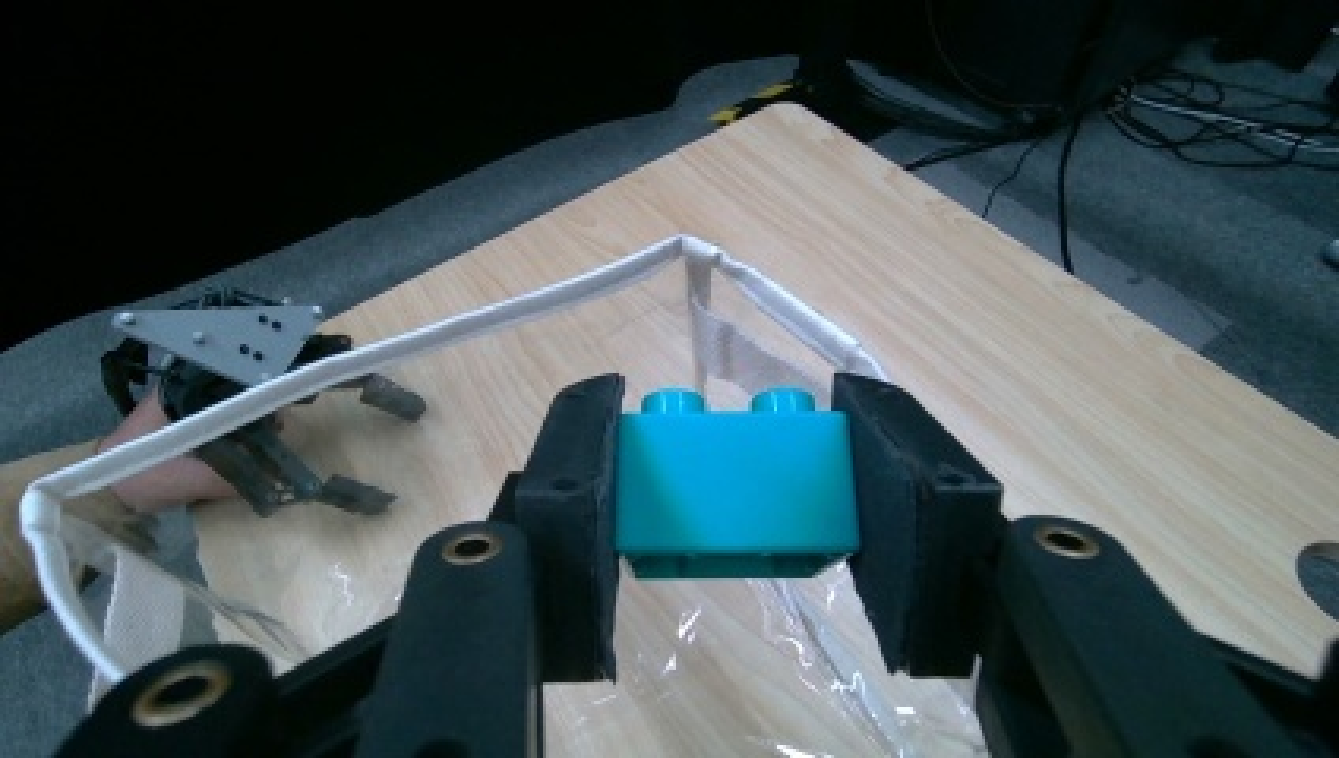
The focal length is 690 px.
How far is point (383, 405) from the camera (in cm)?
45.5
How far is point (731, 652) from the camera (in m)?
0.361
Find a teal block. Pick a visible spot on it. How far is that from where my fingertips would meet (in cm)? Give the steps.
Where the fingertips would meet: at (722, 419), depth ~ 11.2 cm
Teal block: at (737, 481), depth ~ 9.1 cm
Forward = object depth - fingertip depth = 9.1 - 11.2 = -2.1 cm
Right of the fingertips ~ 0.0 cm
Down from the fingertips ~ 0.7 cm
Distance = sqrt(forward**2 + right**2 + down**2) = sqrt((-2.1)**2 + 0.0**2 + 0.7**2) = 2.2 cm
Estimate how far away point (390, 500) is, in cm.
42.6
